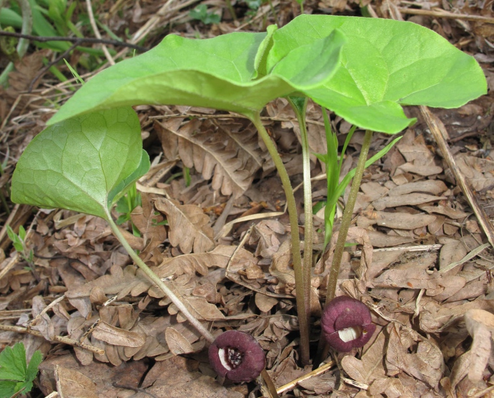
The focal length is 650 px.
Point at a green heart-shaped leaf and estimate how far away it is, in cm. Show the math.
Location: (207, 75)
Endpoints: (48, 122), (337, 59)
Size in the image = √((337 - 48)² + (122 - 59)²) = 296 px
Actual size ≈ 9.1 cm
Depth = focal length · actual size / size in the image = 650 · 9.1 / 296 = 20.0 cm
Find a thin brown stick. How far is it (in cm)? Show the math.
Location: (305, 377)
Endpoints: (276, 391), (334, 362)
Size in the image = √((334 - 276)² + (391 - 362)²) = 65 px
Actual size ≈ 2.5 cm
Depth = focal length · actual size / size in the image = 650 · 2.5 / 65 = 25.0 cm
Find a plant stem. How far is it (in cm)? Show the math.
Location: (292, 236)
Endpoints: (257, 113), (308, 361)
Size in the image = √((308 - 257)² + (361 - 113)²) = 253 px
Actual size ≈ 9.1 cm
Depth = focal length · actual size / size in the image = 650 · 9.1 / 253 = 23.4 cm
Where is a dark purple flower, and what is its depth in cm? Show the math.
Location: (236, 356)
Endpoints: (211, 344), (262, 368)
Size in the image = √((262 - 211)² + (368 - 344)²) = 56 px
Actual size ≈ 2.0 cm
Depth = focal length · actual size / size in the image = 650 · 2.0 / 56 = 23.2 cm
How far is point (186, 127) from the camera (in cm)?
35.0
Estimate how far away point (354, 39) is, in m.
0.238
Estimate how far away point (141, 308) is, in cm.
28.3
